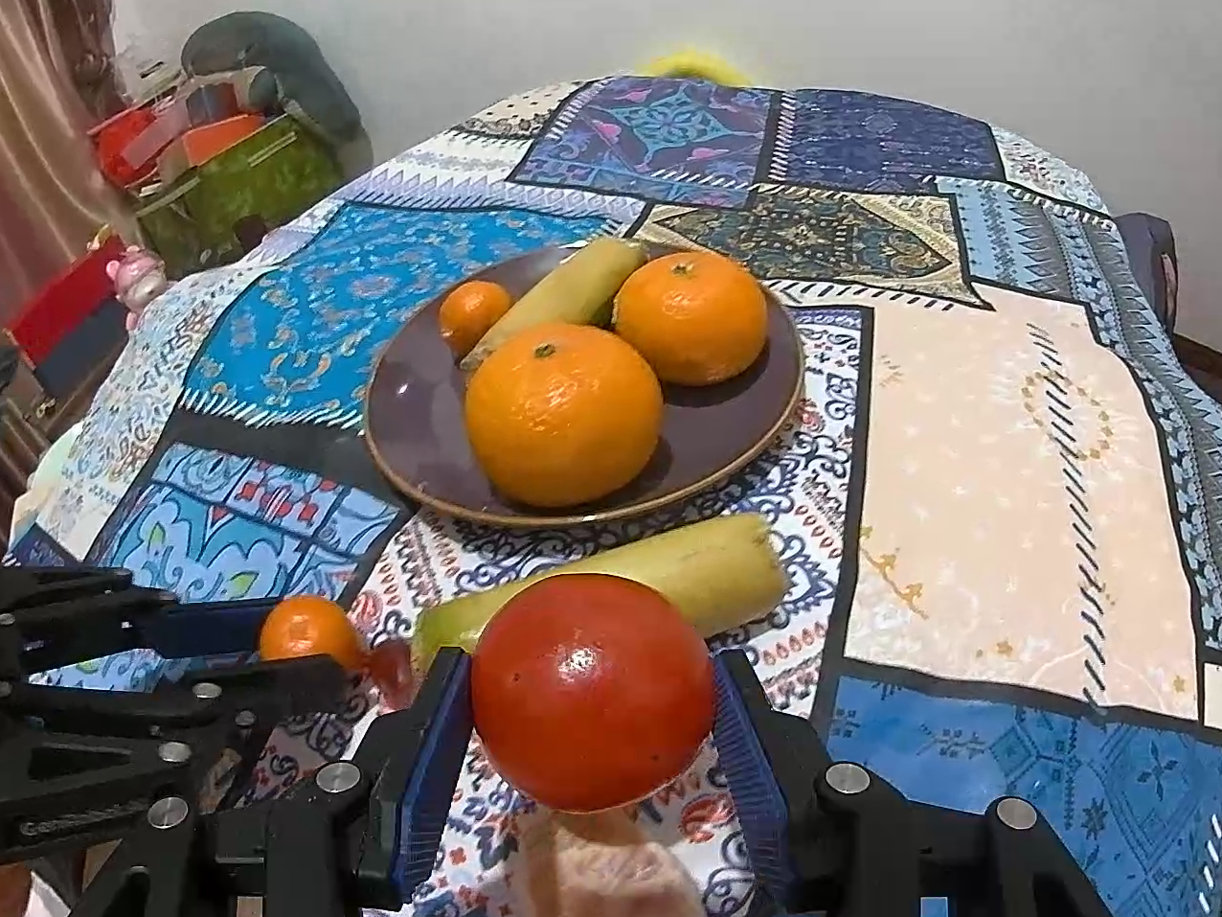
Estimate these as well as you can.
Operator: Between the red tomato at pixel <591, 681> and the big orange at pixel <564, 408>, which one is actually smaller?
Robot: red tomato
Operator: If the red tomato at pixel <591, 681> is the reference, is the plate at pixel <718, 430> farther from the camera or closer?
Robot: farther
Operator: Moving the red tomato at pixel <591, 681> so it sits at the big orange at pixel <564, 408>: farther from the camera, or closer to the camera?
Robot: farther
